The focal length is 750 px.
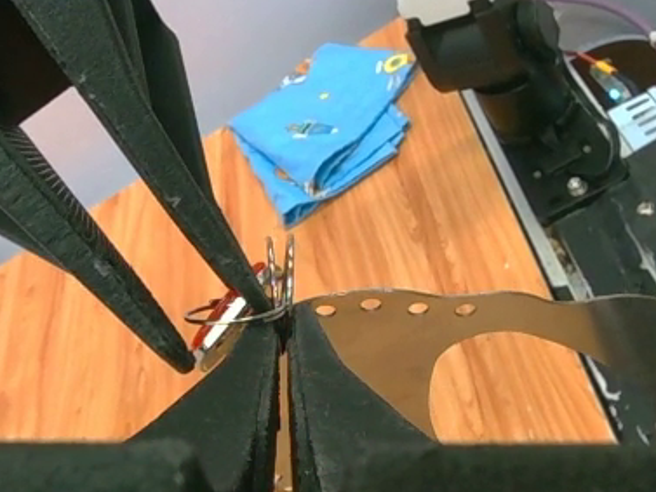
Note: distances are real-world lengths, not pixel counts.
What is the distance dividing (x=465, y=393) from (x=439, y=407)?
2.0cm

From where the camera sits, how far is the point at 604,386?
45.6 cm

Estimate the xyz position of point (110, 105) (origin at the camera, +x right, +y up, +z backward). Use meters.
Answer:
(-0.034, 0.022, -0.116)

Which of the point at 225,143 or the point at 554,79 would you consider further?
the point at 225,143

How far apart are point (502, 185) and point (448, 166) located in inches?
2.30

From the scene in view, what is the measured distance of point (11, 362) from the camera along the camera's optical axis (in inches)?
32.44

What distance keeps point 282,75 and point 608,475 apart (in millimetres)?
878

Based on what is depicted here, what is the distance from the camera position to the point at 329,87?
76.4cm

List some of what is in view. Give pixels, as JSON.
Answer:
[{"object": "keyring", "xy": [279, 296]}]

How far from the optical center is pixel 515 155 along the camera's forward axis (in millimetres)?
581

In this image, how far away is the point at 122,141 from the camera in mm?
118

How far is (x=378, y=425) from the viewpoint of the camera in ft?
0.29

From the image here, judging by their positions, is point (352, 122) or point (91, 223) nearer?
point (91, 223)

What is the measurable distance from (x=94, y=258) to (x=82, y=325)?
28.02 inches

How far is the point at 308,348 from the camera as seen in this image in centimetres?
11.7

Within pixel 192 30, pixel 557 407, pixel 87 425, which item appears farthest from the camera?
pixel 192 30

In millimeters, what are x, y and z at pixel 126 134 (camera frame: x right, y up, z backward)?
(-32, 18, -117)

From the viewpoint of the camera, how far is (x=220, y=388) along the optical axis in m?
0.10
